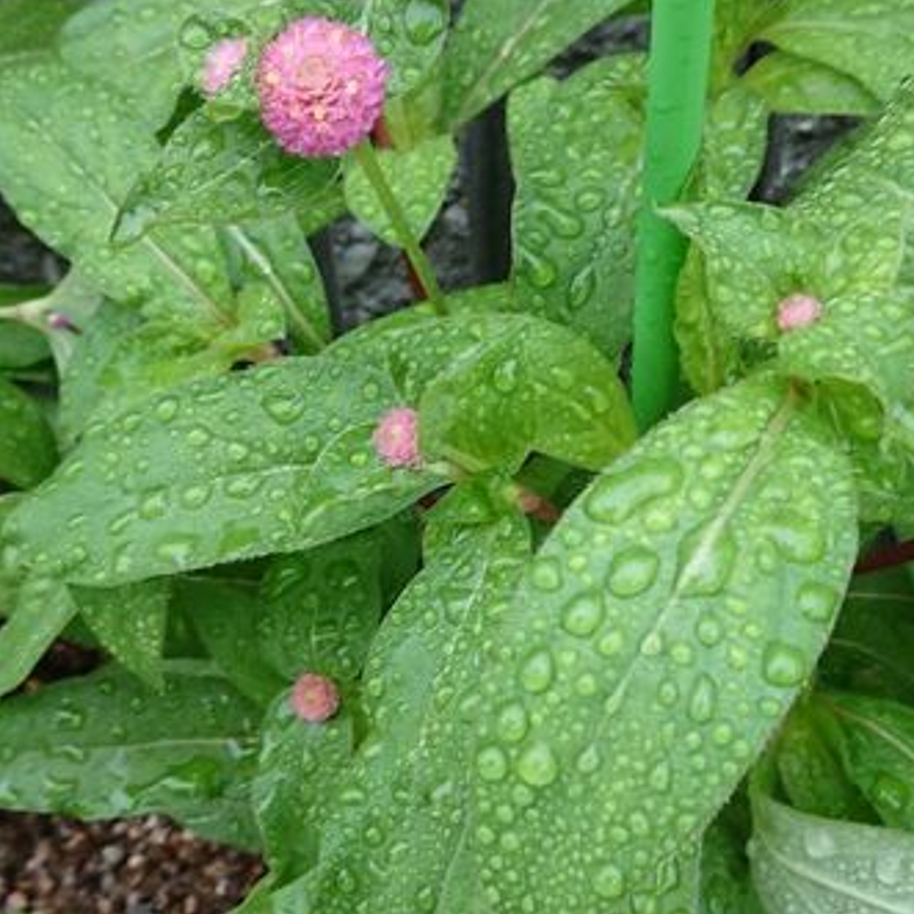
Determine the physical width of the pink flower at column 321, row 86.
0.8 inches
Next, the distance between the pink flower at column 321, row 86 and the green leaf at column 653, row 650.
4.0 inches
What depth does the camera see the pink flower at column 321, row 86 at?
13.5 inches
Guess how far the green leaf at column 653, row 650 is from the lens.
12.6 inches
